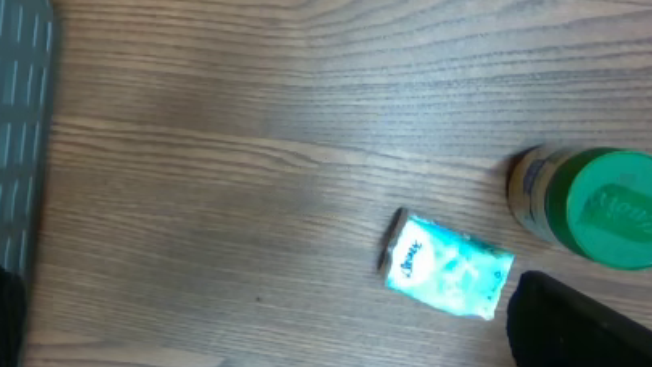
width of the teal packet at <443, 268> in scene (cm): 5.1
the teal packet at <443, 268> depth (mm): 343
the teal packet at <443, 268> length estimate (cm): 7.5
